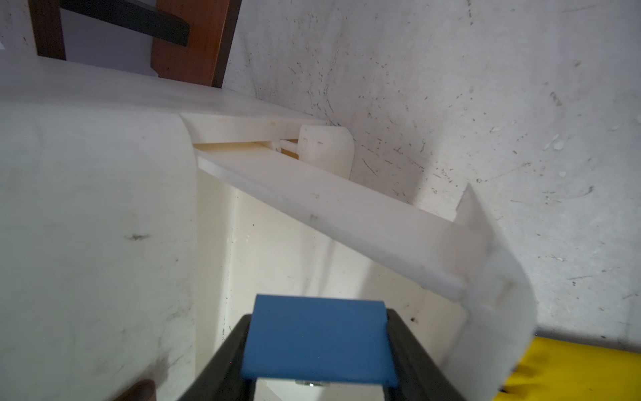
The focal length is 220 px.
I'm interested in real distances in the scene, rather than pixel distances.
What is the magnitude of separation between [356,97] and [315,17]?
85mm

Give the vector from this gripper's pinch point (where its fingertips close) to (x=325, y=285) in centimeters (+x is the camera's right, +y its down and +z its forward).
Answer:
(0.6, 1.2, 7.3)

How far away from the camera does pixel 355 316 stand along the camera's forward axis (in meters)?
0.078

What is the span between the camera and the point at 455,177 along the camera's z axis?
0.184 meters

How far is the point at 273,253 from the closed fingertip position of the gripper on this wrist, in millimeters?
99

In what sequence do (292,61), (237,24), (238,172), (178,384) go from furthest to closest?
(237,24), (292,61), (178,384), (238,172)

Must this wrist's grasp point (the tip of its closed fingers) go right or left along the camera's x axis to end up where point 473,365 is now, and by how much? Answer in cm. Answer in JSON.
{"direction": "right", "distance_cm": 4.5}

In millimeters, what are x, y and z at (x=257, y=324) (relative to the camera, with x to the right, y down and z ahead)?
(-19, 40, 75)

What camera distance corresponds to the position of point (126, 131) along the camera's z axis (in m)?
0.084

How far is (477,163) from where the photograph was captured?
0.174 metres

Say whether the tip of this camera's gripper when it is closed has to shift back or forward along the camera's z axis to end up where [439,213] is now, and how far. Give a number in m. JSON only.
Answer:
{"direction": "forward", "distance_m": 0.100}

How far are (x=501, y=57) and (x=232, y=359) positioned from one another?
8.79 inches

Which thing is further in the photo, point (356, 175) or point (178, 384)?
point (356, 175)

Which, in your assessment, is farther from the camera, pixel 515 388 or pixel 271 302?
pixel 515 388

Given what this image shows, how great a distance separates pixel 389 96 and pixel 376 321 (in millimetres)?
178

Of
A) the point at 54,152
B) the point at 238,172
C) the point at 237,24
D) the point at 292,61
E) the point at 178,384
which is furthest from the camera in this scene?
the point at 237,24

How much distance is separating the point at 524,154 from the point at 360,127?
0.125m

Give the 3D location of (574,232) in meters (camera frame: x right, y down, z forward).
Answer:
(0.176, 0.023, 0.153)

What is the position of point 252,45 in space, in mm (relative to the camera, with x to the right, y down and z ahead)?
(-75, -165, 266)

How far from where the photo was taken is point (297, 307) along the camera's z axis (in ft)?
0.261

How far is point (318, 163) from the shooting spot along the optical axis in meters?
0.170

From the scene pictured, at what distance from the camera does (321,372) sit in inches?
2.63

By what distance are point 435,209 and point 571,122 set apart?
9.7 centimetres

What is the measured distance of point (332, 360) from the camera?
0.069 metres

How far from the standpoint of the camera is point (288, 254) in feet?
0.591

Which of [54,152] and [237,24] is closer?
[54,152]

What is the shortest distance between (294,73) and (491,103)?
183 millimetres
